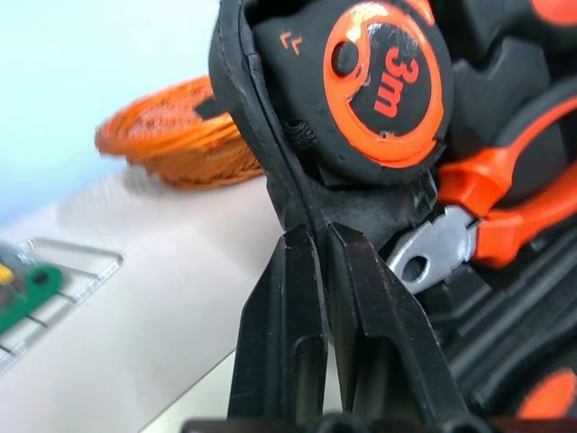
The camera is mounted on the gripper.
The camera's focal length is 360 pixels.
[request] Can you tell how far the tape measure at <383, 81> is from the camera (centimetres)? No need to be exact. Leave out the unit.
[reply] 10
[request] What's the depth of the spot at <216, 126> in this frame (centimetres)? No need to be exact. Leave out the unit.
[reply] 28
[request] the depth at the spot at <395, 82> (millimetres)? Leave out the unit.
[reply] 101
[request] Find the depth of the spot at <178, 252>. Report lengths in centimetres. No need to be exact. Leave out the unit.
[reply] 26
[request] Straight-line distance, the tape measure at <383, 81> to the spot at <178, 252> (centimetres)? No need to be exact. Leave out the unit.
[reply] 20
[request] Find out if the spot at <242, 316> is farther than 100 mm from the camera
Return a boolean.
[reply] False
